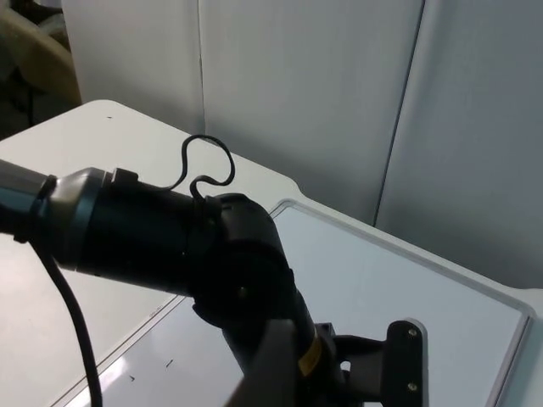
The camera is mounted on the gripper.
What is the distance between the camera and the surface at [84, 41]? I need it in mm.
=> It's 1127 millimetres away.
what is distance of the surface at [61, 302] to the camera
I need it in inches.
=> Depth: 26.0 inches.
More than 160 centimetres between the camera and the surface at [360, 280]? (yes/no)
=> No
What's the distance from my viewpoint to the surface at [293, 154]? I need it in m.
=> Looks like 0.932 metres.
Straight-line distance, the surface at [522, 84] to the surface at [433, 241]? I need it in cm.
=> It's about 28.6 centimetres.
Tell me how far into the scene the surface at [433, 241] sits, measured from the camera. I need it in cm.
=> I'd say 83.1 centimetres.
